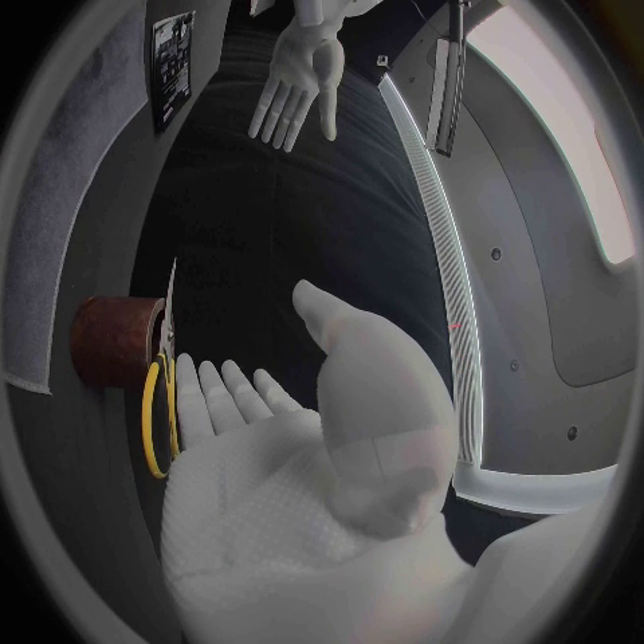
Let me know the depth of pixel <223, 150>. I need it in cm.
Approx. 56.9 cm
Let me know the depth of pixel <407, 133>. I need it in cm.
Approx. 129.7 cm
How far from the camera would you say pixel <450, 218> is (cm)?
Approx. 112.2 cm
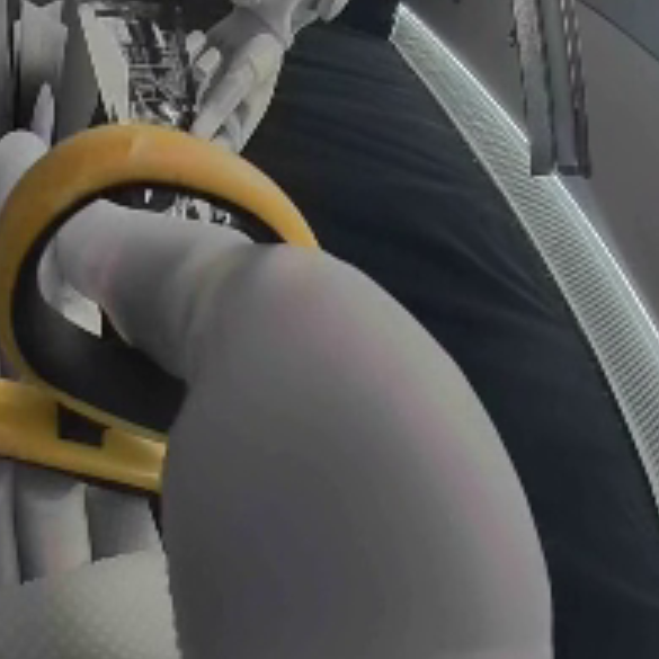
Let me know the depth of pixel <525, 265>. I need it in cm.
Approx. 170.5 cm
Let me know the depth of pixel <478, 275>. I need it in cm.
Approx. 152.7 cm
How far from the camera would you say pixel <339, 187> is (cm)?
Approx. 145.6 cm
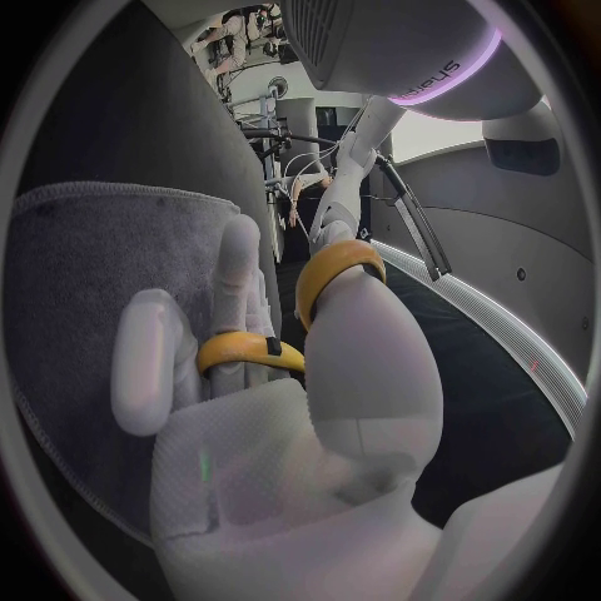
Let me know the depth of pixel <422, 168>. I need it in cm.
Approx. 125.2 cm
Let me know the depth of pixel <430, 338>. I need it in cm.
Approx. 104.2 cm
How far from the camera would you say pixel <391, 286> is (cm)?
Approx. 168.7 cm
